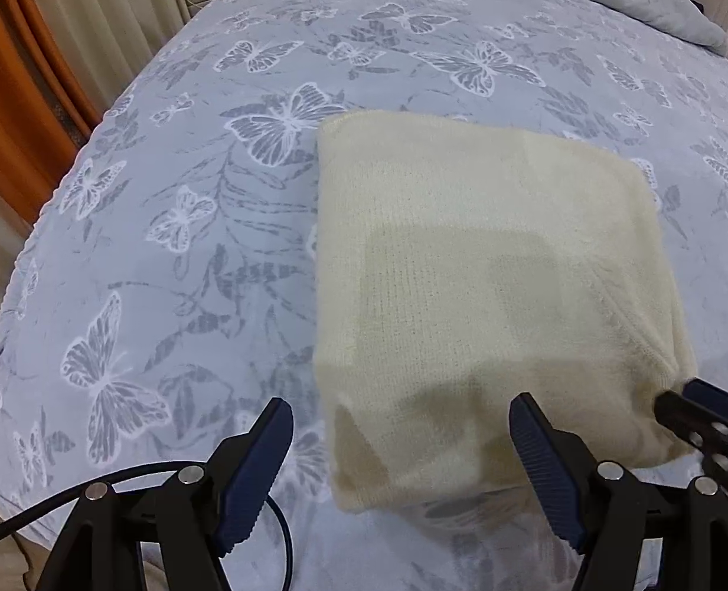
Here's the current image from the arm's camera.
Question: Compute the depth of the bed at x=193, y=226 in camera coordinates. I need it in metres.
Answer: 0.285 metres

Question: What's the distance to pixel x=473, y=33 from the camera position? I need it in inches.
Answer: 17.0 inches

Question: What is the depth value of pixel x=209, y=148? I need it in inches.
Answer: 13.0 inches

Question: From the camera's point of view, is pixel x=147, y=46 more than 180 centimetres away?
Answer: no

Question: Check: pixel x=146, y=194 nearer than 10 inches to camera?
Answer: no

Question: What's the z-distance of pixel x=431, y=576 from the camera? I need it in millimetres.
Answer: 165 millimetres

